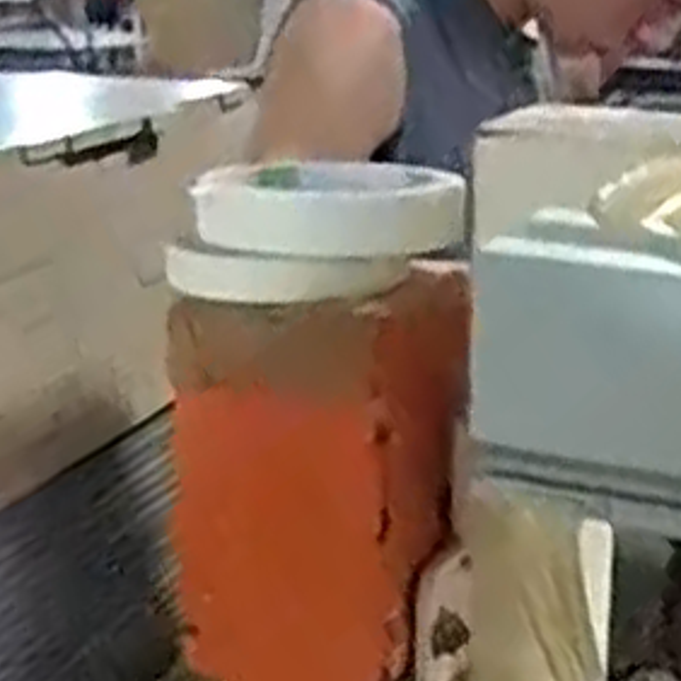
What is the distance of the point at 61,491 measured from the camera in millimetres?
1085

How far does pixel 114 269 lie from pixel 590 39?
0.41 m

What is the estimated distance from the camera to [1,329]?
1.15m

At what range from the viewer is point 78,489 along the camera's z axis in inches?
42.45

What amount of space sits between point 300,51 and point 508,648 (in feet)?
1.76

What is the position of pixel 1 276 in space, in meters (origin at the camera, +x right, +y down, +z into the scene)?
(-0.253, -0.048, 1.112)

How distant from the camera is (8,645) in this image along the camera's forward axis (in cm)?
110.8

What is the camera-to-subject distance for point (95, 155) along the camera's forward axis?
1.18 meters

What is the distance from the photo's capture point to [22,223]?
1.11 m

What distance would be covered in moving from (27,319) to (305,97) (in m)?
0.30

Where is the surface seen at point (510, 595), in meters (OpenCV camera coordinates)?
(0.060, 0.090, 0.530)

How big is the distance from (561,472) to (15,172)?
0.88 m

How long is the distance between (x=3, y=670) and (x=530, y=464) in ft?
2.91

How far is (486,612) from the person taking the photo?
532 millimetres

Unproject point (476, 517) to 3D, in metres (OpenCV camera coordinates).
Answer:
(0.047, 0.061, 0.516)

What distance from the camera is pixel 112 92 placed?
159.4 centimetres

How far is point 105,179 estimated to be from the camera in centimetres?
118.0
